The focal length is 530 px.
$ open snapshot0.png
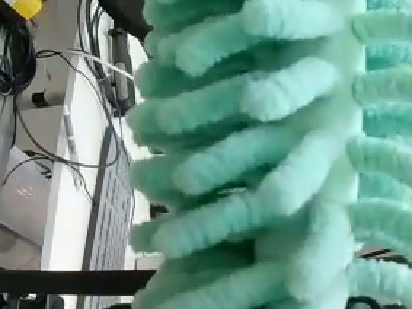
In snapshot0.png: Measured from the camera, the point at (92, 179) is 880 millimeters away.
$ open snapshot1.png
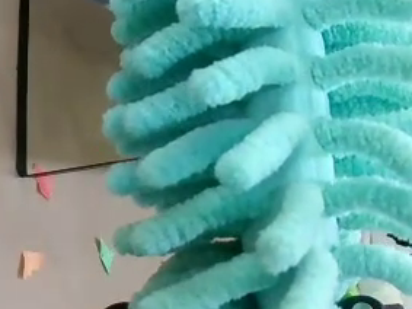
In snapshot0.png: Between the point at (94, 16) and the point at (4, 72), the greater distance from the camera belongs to the point at (94, 16).
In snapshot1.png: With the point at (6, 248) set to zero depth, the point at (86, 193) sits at 110 millimeters.
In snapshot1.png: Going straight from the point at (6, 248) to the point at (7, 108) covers 122 millimeters.
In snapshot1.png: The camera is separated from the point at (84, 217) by 520 millimeters.
